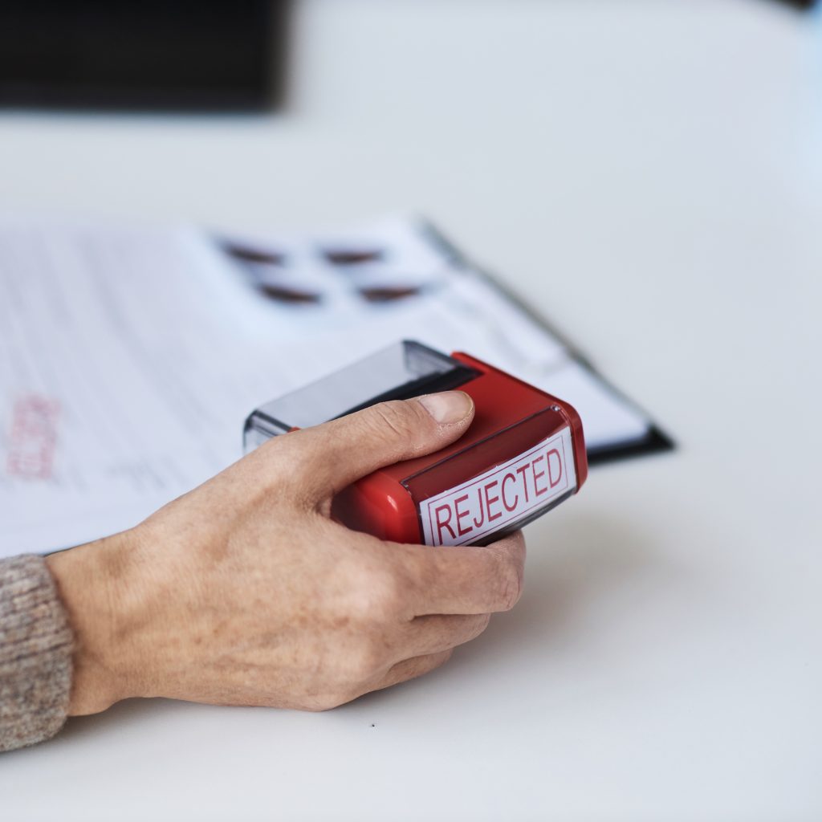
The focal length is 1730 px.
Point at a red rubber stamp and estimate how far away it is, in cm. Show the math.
Location: (463, 471)
Endpoints: (254, 412), (584, 476)
Size in the image = √((584 - 254)² + (476 - 412)²) = 336 px
Actual size ≈ 9.0 cm
Distance = focal length × actual size / size in the image = 1730 × 9.0 / 336 = 46.3 cm
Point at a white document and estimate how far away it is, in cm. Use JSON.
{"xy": [88, 359], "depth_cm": 61.5}
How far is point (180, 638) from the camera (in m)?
0.46
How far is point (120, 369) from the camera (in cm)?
61.0
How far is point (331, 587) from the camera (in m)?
0.45
